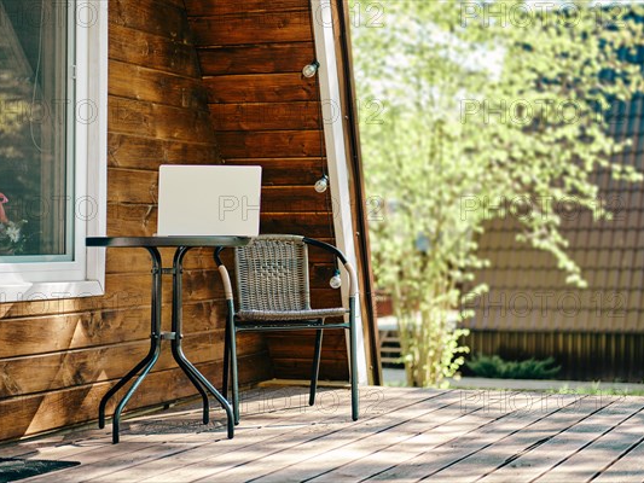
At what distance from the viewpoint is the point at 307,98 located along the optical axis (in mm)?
5107

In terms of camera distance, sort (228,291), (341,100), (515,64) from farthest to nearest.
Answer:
(515,64) > (341,100) > (228,291)

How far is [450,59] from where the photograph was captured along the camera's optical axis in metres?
10.4

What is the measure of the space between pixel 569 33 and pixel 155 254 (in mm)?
8134

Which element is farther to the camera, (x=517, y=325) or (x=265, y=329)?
(x=517, y=325)

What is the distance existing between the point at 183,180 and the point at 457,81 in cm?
648

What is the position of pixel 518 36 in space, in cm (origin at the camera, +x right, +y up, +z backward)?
(178, 185, -1059)

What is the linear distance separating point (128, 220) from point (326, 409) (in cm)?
113

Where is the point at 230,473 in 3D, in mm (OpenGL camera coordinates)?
(-271, -687, -3480)

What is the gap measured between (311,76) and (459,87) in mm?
5715

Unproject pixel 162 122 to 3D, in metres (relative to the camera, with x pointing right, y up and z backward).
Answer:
(-0.68, 0.50, -5.00)

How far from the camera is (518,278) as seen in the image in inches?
458

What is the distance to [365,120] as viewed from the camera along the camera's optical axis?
1007 centimetres

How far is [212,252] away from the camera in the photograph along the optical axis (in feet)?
17.7

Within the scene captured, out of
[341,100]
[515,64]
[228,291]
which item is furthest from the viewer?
[515,64]

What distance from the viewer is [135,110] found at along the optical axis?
4815mm

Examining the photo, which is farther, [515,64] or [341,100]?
[515,64]

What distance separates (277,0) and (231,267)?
1289mm

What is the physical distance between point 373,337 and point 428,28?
5.33 m

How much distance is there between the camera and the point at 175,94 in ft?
16.7

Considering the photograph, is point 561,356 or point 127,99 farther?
point 561,356

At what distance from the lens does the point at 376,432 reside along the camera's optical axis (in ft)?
13.9

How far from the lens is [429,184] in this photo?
34.2ft
